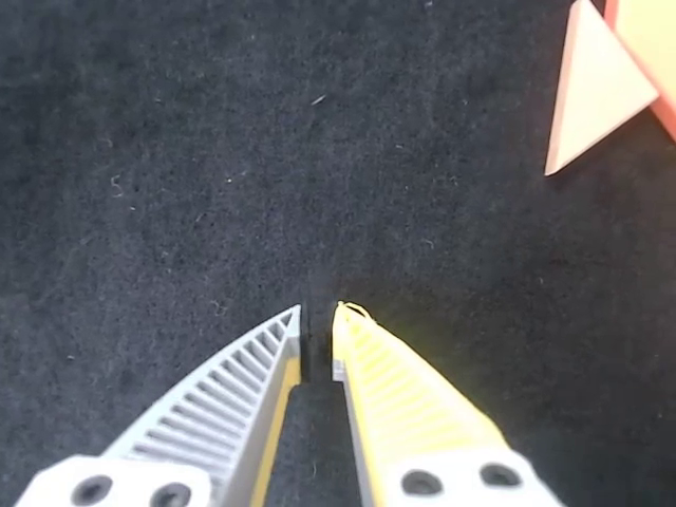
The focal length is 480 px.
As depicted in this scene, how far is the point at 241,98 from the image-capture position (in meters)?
0.14

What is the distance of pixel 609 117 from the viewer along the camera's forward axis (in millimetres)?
127

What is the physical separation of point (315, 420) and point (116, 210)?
0.08 m

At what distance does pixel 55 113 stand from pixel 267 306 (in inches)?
3.29

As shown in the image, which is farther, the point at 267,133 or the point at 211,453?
the point at 267,133

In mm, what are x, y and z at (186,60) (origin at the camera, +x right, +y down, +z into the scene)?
(-40, -54, 139)

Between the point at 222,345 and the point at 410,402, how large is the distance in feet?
0.21

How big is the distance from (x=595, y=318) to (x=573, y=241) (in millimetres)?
22

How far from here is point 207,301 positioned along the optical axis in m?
0.14

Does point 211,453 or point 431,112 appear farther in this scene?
point 431,112

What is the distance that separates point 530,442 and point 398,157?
87mm

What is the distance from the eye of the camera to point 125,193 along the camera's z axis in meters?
0.14

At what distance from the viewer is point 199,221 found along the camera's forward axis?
0.14m

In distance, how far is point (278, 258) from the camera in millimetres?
137

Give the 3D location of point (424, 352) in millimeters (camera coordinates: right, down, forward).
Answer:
(27, 29, 135)

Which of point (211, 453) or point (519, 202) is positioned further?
point (519, 202)

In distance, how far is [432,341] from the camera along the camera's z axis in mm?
135

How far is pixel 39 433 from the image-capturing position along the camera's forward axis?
0.14 meters

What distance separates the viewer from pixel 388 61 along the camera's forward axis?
13.7 cm

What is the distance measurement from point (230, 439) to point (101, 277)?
0.08 metres

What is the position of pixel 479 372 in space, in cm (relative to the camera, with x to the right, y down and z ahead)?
(4.2, 3.5, 13.4)
